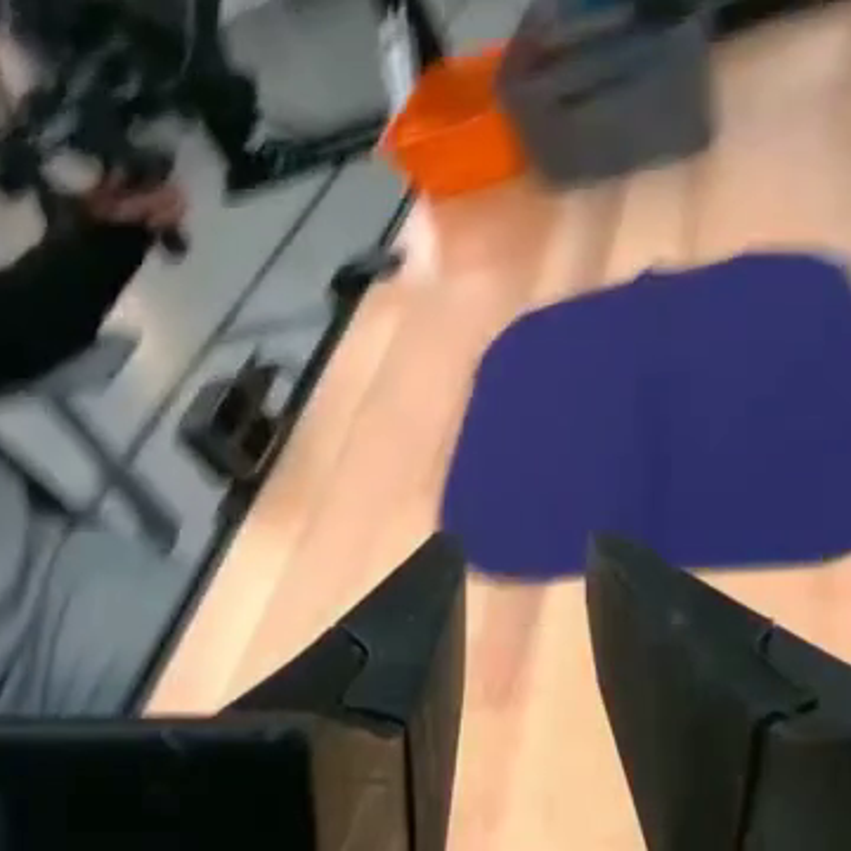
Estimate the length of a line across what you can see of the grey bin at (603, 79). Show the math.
Physical span ≈ 12.8 cm
Opposite edges: (499, 92), (710, 92)
Span in pixels = 710 - 499 = 211 px
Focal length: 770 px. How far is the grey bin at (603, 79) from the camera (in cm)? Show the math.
Distance = focal length × physical span / span in pixels = 770 × 12.8 / 211 = 46.7 cm
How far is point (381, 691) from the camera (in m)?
0.062
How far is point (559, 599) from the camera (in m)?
0.291
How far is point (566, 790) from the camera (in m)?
0.238
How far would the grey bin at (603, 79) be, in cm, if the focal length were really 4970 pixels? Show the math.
Distance = focal length × physical span / span in pixels = 4970 × 12.8 / 211 = 301.5 cm
